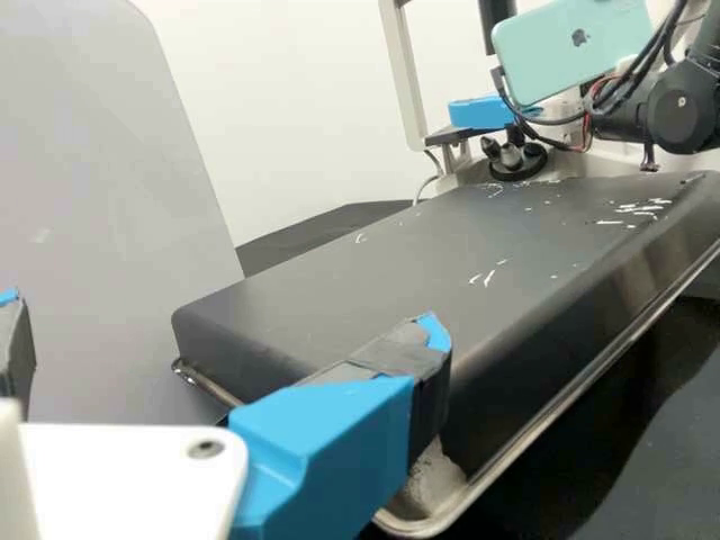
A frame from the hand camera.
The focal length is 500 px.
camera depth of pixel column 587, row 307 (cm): 25.6
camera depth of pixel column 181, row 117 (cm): 45.6
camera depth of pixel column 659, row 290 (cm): 31.3
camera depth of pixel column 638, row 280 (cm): 29.3
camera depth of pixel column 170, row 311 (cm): 44.2
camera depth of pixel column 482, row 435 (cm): 19.8
